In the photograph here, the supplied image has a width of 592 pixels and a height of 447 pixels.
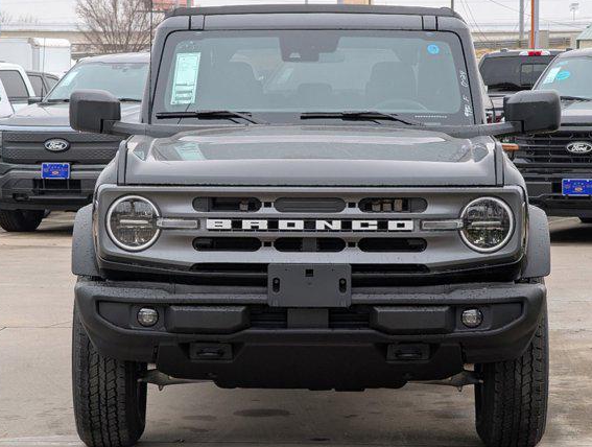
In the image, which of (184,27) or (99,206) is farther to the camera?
(184,27)

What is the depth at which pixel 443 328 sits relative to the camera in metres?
5.05

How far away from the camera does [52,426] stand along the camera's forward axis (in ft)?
20.7

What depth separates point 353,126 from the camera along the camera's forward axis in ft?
20.2

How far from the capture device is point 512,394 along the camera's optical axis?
5475 mm

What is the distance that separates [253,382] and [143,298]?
556 millimetres

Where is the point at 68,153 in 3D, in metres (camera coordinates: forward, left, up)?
(14.74, 2.33, 0.72)

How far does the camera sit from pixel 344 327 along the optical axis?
16.7 feet

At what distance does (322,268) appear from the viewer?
502 centimetres

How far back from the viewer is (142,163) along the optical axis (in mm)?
5272

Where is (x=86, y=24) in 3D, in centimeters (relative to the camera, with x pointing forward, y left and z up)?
(7426, 1082, 1026)

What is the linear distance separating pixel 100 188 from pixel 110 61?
1122 cm

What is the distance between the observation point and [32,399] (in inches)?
272

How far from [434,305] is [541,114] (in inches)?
51.5

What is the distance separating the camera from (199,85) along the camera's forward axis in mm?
6500

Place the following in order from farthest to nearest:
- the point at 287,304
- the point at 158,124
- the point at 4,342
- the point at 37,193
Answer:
the point at 37,193, the point at 4,342, the point at 158,124, the point at 287,304

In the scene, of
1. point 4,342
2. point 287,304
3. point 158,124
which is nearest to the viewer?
point 287,304

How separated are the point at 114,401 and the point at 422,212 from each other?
142cm

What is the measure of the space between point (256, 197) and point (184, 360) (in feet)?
2.14

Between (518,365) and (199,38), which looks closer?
(518,365)

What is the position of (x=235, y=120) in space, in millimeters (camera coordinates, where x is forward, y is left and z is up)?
(6268, 264, 448)

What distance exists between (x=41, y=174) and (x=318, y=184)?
9.95 metres

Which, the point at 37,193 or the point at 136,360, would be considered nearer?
the point at 136,360
